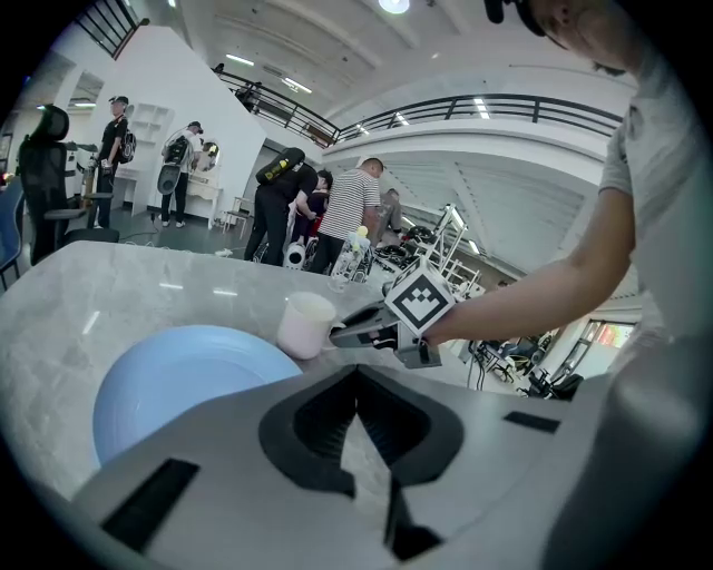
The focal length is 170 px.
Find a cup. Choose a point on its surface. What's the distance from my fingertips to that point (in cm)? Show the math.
Where the fingertips would meet: pixel (366, 359), depth ≈ 11.0 cm
Cup: pixel (310, 315), depth ≈ 24.3 cm
Forward = object depth - fingertip depth = 24.3 - 11.0 = 13.3 cm
Right of the fingertips ≈ -7.5 cm
Down from the fingertips ≈ -0.4 cm
Straight-line distance = sqrt(forward^2 + right^2 + down^2) = sqrt(13.3^2 + (-7.5)^2 + (-0.4)^2) = 15.3 cm
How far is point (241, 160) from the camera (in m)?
2.406
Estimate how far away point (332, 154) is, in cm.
392.3
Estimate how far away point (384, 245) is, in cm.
236.3
